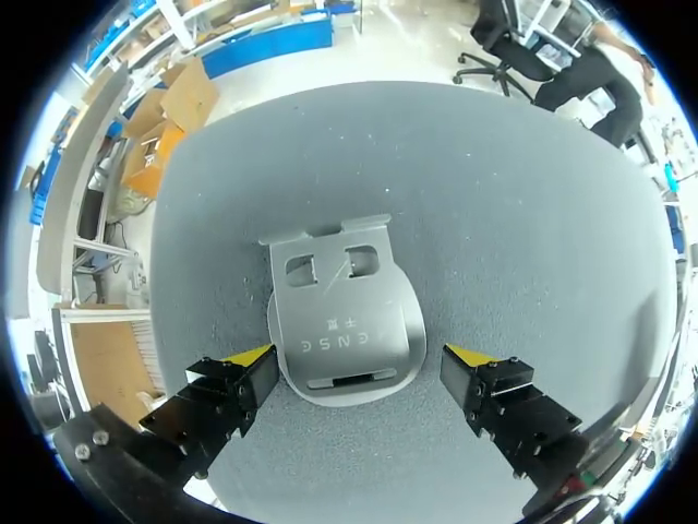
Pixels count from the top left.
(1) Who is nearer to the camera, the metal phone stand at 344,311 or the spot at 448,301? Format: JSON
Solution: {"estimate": "metal phone stand at 344,311"}
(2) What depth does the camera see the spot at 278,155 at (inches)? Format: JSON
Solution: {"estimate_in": 5.5}
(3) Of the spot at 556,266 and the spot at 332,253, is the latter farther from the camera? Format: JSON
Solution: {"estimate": false}
